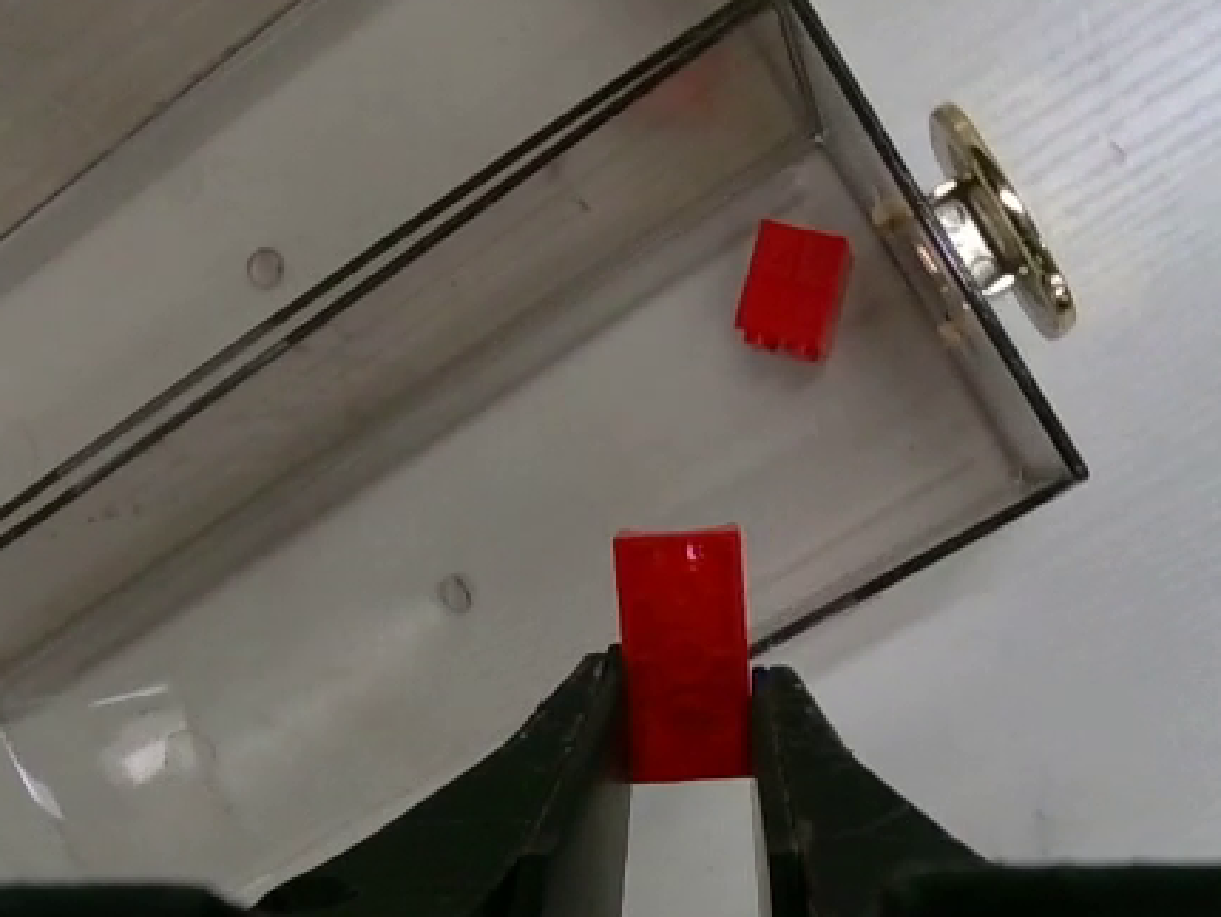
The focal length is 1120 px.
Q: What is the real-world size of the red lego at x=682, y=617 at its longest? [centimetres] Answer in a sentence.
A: End to end, the red lego at x=682, y=617 spans about 3.1cm.
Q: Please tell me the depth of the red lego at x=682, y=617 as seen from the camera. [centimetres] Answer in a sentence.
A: Along the camera's viewing axis, the red lego at x=682, y=617 is 14.0cm out.
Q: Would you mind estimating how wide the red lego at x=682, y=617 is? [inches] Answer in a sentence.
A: The true width of the red lego at x=682, y=617 is 0.6in.
